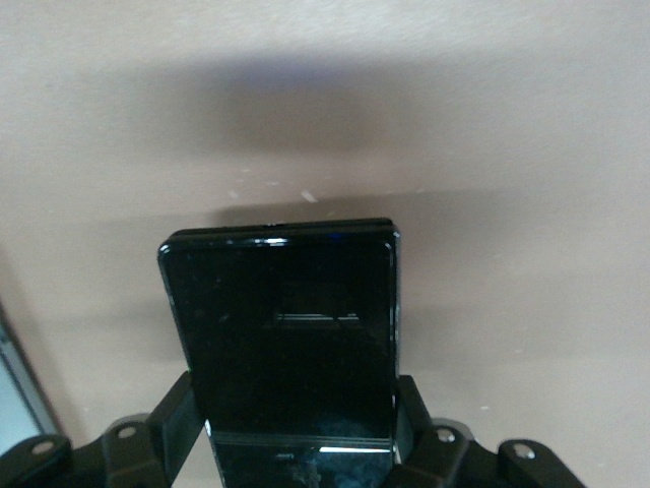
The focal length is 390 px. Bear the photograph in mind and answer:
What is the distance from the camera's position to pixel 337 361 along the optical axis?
127 mm

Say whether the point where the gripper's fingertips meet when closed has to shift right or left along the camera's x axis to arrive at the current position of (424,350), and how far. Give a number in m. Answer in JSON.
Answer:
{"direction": "right", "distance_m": 0.054}

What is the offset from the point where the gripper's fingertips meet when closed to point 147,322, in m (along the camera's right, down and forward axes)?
(-0.069, -0.025, 0.010)

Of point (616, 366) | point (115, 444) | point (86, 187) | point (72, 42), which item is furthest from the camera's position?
point (616, 366)

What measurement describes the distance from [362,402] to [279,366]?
31 millimetres

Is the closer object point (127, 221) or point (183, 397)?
point (183, 397)

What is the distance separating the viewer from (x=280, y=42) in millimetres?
127

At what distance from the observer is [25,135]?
142 millimetres

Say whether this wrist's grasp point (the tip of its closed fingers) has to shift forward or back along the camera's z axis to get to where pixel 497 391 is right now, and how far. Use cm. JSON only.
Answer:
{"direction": "forward", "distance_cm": 2.2}

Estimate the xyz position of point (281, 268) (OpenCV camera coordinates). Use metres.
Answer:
(-0.013, 0.007, 0.115)

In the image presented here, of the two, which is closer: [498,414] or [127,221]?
[127,221]

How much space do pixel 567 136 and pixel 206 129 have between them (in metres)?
0.127

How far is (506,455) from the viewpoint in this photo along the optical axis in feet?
0.324

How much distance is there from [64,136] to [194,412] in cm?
11.0

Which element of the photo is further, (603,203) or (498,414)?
(498,414)

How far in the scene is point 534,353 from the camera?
0.176 meters

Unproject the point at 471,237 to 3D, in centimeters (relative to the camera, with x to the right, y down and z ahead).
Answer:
(5.6, -0.3, 15.3)

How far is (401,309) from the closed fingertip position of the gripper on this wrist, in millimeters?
54

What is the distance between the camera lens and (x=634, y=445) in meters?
0.198

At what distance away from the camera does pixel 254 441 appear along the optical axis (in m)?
0.143

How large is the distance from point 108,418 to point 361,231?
0.179 metres

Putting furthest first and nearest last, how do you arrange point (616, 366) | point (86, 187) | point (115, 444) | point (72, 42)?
point (616, 366) > point (86, 187) > point (72, 42) > point (115, 444)

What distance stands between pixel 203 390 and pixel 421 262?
95mm

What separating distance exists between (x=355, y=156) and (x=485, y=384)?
0.125m

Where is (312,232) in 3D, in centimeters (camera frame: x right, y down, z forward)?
(-0.4, -0.4, 11.2)

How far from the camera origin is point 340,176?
5.70 inches

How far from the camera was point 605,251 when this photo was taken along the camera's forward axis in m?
0.154
